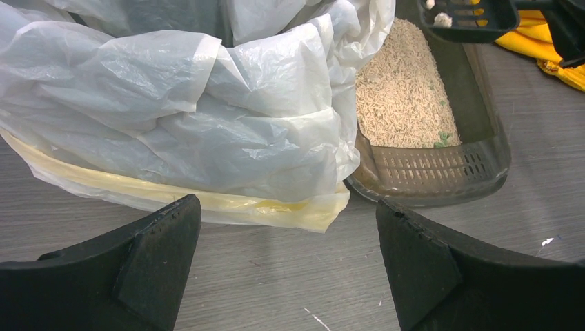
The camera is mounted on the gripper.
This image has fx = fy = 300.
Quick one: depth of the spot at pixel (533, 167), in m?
approximately 0.504 metres
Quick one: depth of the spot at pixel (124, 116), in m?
approximately 0.130 metres
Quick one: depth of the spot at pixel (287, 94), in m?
approximately 0.140 metres
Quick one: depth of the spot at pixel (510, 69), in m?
approximately 0.574 metres
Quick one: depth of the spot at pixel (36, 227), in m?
approximately 0.309 metres
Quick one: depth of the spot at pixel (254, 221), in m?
approximately 0.189 metres
